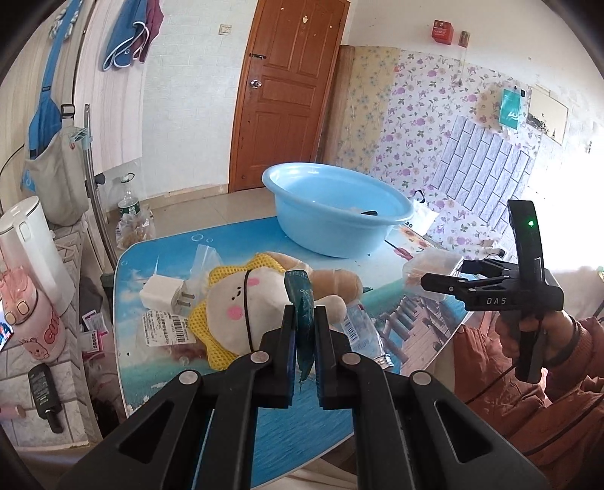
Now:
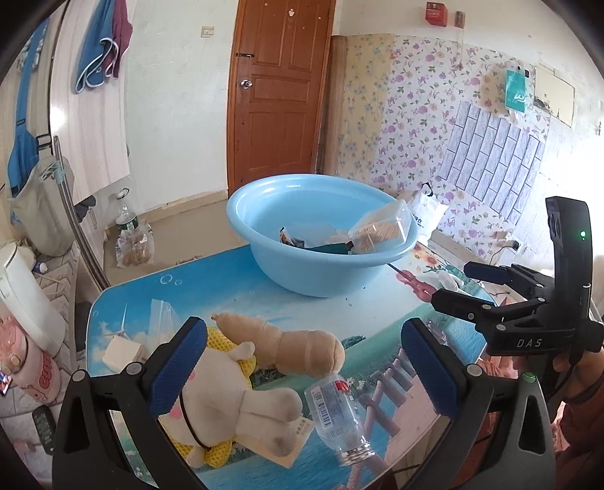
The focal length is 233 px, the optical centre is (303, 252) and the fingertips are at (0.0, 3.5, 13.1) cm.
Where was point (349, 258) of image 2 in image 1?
[365, 216]
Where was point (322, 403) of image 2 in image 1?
[349, 323]
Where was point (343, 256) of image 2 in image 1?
[361, 214]
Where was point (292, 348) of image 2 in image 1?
[322, 280]
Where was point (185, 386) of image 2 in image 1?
[250, 288]
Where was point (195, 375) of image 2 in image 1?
[259, 282]
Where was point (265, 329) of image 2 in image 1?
[301, 265]
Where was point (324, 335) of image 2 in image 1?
[348, 272]
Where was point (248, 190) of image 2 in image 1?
[277, 168]
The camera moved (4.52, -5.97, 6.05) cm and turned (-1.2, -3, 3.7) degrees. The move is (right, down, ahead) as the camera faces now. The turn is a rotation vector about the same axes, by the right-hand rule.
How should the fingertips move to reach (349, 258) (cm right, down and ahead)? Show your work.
In image 1: (365, 216)
Lens distortion: small
With the camera's turn undone = (365, 216) rotated by (1.2, 3, -3.7) degrees = (376, 206)
Shift in y = 206 - 258 = -52 px
Pixels from centre = 206 - 252 = -46 px
Depth = (focal length · move down - pixels from centre · move ahead) / shift = (233 · (-5.97) - (-46) · 6.05) / (-52) = (-1391.01 - (-278.3)) / (-52) = -1112.71 / (-52) = 21.4 cm
Right of the camera = (x - centre x) · depth / focal length = (349 - 303) · 21.4 / 233 = 4.2 cm
Down from the camera = (y - centre y) · depth / focal length = (258 - 252) · 21.4 / 233 = 0.6 cm
Offset = (right, down, depth) - fingertips = (4.2, 0.6, 21.4) - (0.0, 3.5, 13.1) = (4.2, -2.9, 8.3) cm
Between the fingers? no
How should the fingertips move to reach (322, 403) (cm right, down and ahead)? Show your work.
In image 1: (349, 323)
Lens distortion: too large to triangulate
Estimated depth ≈ 15.6 cm
Right of the camera ≈ 1.5 cm
Down from the camera ≈ 12.0 cm
Offset = (right, down, depth) - fingertips = (1.5, 12.0, 15.6) - (0.0, 3.5, 13.1) = (1.5, 8.5, 2.5) cm
Between the fingers? no
